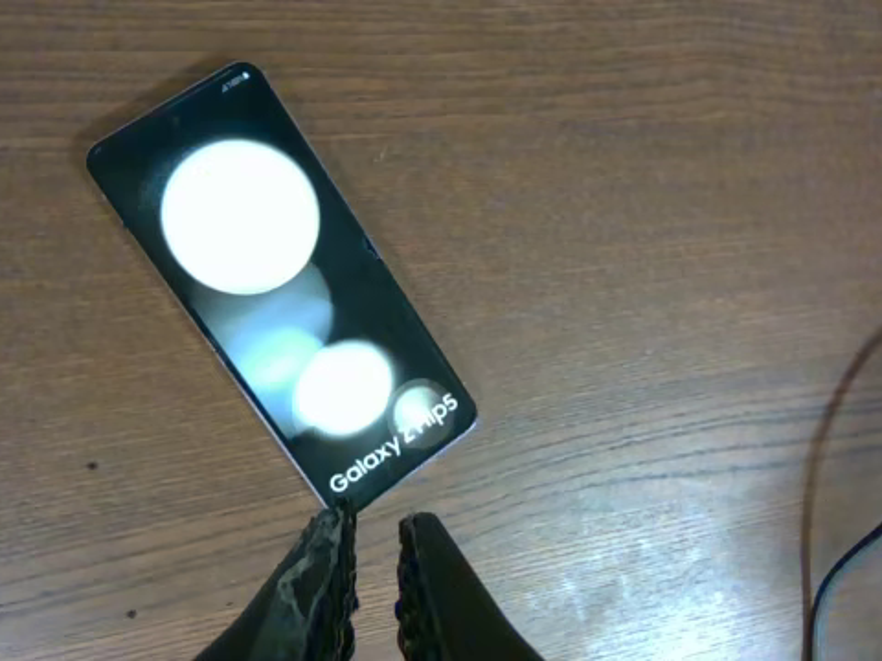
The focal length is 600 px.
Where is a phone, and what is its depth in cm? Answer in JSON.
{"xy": [210, 173], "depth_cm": 21.3}
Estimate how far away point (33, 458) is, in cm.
21.1
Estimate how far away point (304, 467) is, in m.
0.225
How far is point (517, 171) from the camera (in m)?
0.248
